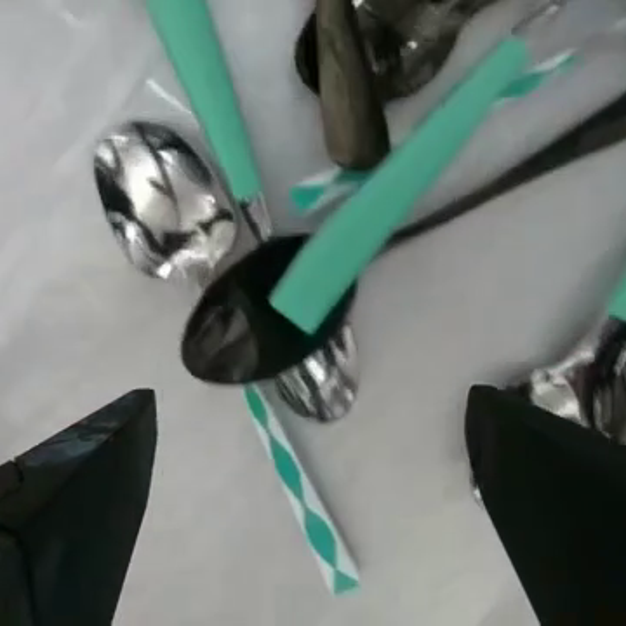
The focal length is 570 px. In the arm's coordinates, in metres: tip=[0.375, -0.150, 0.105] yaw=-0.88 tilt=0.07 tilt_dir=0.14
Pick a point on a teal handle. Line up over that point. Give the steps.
Teal handle: at (338, 253)
Where the gripper would land: (274, 307)
Offset right in the picture ≈ 0.020 m
Offset up in the picture ≈ 0.017 m
Picture right, in the arm's axes = (cos(yaw), sin(yaw)) = (cos(-0.88), sin(-0.88)) = (0.637, -0.771)
Picture up, in the arm's axes = (-sin(yaw), cos(yaw)) = (0.771, 0.637)
Move = offset right × picture right + offset up × picture up = 0.020 × (0.637, -0.771) + 0.017 × (0.771, 0.637) = (0.026, -0.005) m
Goal = tip + move = (0.375, -0.150) + (0.026, -0.005) = (0.401, -0.155) m
Length of the move = √(0.026² + (-0.005)²) = 0.026 m
Lined up before moving (within 0.02 m)? 0.026 ≥ 0.02, so no
